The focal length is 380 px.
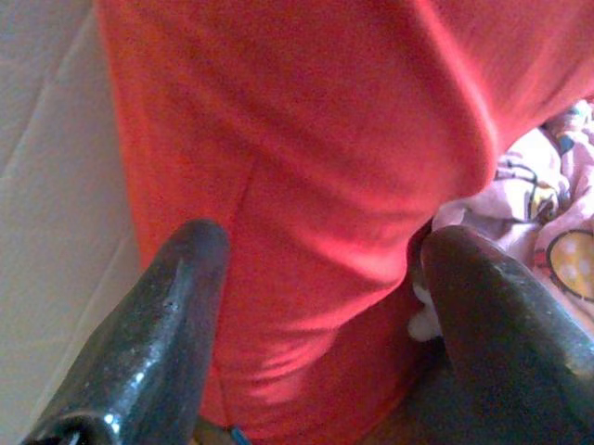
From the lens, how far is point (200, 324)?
73 mm

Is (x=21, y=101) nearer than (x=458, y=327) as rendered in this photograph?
No

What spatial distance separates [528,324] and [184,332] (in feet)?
0.192

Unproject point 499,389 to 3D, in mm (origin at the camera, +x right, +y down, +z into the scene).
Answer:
(36, 30, 66)

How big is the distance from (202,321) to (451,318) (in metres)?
0.057

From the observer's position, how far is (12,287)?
0.917 ft

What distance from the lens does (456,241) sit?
0.090m

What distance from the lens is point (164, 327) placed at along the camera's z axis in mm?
62

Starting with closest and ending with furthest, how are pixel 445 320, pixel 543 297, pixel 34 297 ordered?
pixel 543 297, pixel 445 320, pixel 34 297

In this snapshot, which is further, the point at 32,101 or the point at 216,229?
the point at 32,101

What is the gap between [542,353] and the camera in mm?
58

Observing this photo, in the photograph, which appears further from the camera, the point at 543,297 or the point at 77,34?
the point at 77,34

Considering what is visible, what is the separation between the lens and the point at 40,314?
0.312 m

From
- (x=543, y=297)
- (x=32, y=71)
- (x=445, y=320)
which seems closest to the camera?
(x=543, y=297)

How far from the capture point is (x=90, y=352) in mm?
59

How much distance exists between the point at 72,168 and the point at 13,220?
0.051 metres

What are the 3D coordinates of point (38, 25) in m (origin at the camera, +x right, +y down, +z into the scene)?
(-0.139, -0.106, 0.200)

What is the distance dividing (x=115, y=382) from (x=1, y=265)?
278 mm

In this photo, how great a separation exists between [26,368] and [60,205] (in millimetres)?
175

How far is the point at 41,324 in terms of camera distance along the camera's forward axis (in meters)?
0.318

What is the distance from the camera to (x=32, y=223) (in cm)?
26.1

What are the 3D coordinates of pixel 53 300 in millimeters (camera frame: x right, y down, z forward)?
(-204, 66, 312)

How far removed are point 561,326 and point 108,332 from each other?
7.4 cm
